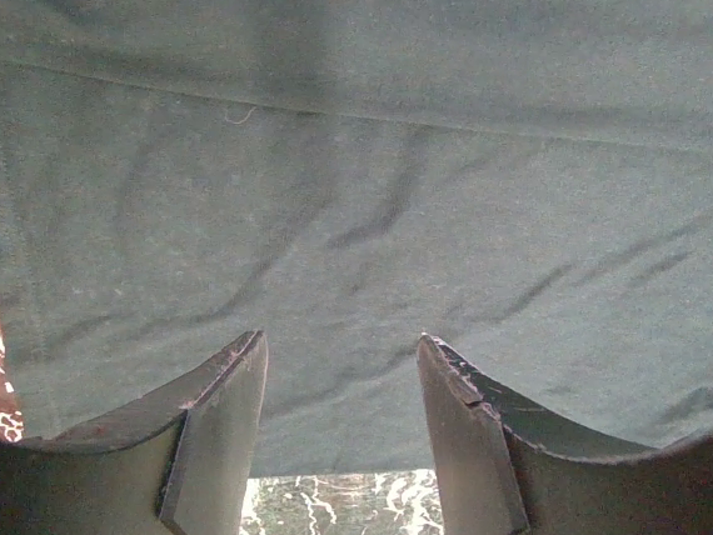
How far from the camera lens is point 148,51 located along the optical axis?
18.4cm

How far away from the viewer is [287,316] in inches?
10.02

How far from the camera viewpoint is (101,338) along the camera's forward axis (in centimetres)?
24.3

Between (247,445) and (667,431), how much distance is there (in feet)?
1.19

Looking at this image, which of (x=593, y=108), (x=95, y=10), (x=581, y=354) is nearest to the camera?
(x=95, y=10)

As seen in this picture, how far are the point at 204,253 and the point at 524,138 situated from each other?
0.16m

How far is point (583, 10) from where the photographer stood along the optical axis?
203mm

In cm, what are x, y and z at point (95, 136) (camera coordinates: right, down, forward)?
(-10.6, -5.3, 19.6)

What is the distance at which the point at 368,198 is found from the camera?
22.9cm

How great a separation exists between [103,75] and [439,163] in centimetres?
14.3

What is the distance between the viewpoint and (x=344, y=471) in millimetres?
326

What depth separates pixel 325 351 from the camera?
27.0 cm

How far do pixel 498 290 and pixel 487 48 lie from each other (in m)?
0.12

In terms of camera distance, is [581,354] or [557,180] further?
[581,354]

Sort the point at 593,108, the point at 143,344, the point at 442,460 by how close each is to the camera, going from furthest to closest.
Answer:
the point at 143,344, the point at 593,108, the point at 442,460

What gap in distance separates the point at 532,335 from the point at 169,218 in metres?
0.21

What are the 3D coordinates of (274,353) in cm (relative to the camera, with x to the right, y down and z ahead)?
(-4.5, 4.7, 26.5)

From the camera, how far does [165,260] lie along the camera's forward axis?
0.747ft

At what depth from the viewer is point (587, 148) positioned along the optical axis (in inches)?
9.23

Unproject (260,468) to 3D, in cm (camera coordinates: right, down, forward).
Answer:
(-6.2, 13.0, 31.0)

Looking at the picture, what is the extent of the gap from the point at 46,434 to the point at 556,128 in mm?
313

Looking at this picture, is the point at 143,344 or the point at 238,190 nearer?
the point at 238,190

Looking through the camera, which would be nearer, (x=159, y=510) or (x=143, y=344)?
(x=159, y=510)
